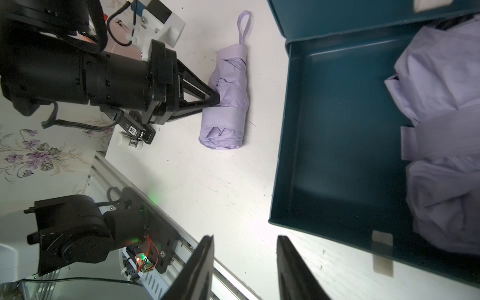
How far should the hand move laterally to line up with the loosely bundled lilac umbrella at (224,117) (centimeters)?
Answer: left by 2.7
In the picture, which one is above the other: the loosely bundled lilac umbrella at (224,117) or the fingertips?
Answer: the loosely bundled lilac umbrella at (224,117)
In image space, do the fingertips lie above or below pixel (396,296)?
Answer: above
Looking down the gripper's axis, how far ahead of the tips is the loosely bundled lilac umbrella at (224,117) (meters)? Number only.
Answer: 0.176
